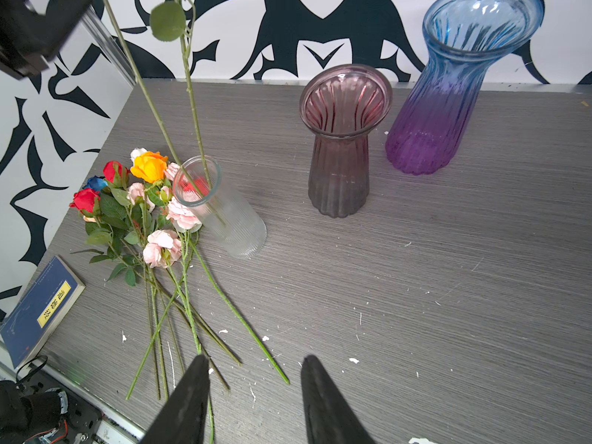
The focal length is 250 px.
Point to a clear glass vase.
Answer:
[224, 207]

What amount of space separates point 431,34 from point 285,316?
0.392 meters

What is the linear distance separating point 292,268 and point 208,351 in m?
0.196

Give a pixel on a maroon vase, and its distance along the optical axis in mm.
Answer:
[340,153], 325 mm

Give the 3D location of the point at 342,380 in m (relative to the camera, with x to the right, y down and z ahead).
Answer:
(0.064, 0.217, 0.378)

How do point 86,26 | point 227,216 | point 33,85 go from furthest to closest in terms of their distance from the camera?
1. point 86,26
2. point 33,85
3. point 227,216

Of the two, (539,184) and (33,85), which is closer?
(539,184)

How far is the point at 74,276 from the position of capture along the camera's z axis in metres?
0.479

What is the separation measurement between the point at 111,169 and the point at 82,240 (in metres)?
0.186

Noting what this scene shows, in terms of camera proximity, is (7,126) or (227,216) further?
(7,126)

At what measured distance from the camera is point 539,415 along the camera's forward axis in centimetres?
35.0

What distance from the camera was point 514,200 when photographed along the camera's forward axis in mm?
449

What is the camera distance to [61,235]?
1.753 ft

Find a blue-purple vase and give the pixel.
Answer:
[448,95]

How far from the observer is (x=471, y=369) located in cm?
37.2

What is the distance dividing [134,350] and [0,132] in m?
0.541

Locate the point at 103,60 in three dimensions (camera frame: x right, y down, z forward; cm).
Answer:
(-55.1, -43.3, 63.8)

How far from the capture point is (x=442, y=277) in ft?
1.368

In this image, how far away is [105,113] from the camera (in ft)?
2.191

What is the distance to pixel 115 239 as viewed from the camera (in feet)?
1.569

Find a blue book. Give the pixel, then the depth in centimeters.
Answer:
[38, 311], 45.3 centimeters
